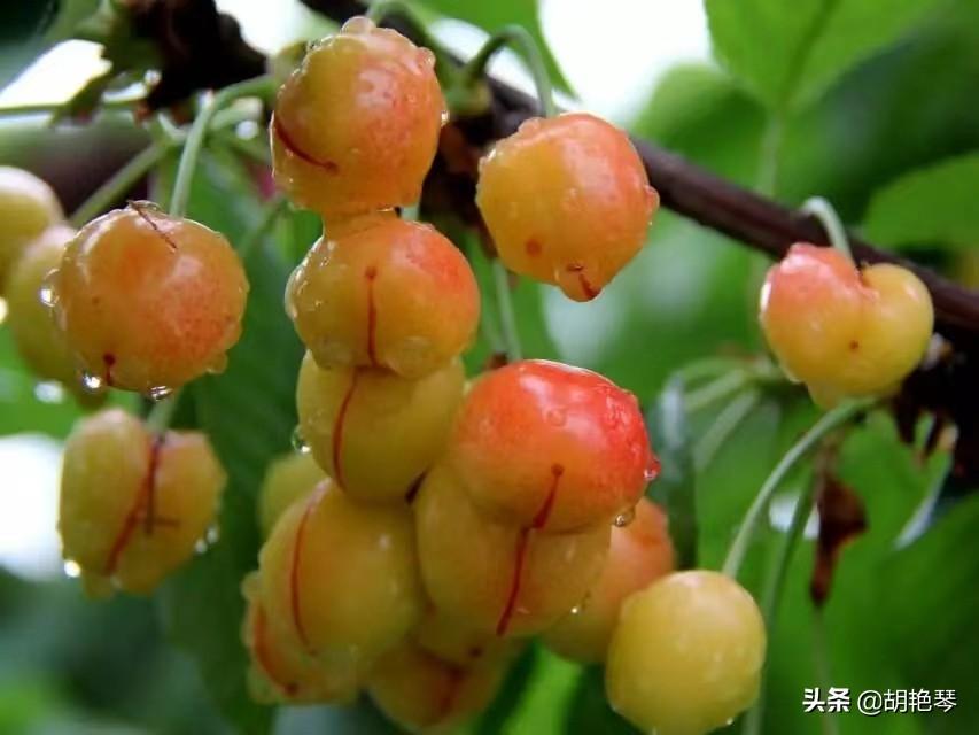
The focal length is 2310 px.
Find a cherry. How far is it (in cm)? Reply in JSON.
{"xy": [552, 446], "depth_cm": 21.9}
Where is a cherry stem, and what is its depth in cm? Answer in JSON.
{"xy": [779, 477], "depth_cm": 26.9}
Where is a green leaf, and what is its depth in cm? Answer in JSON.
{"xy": [674, 470], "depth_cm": 27.7}
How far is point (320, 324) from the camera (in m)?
0.222
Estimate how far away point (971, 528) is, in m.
0.311
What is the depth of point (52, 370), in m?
0.268
